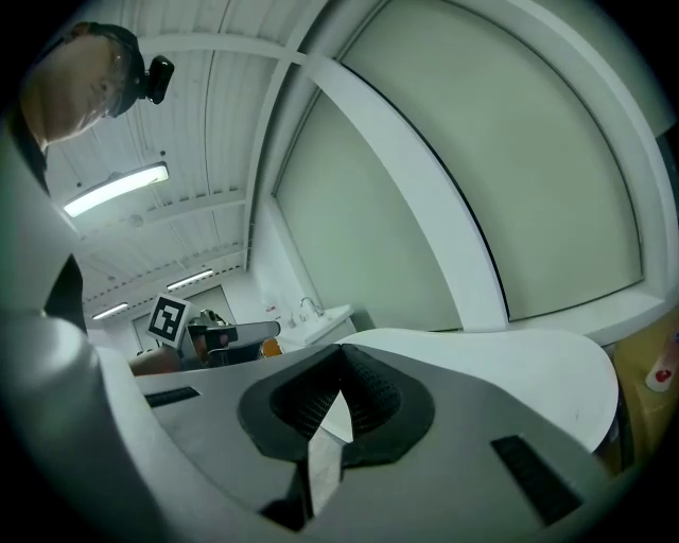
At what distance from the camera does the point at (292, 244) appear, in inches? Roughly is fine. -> Roughly 82in from the viewpoint.
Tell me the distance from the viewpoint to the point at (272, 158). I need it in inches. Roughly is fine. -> The depth is 60in.
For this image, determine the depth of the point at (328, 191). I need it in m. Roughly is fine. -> Roughly 1.31m from the viewpoint.
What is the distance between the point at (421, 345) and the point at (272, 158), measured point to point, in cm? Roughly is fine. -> Estimated: 220cm.
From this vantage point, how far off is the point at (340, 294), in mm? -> Around 1701mm.
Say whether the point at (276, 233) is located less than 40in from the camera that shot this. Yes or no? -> no
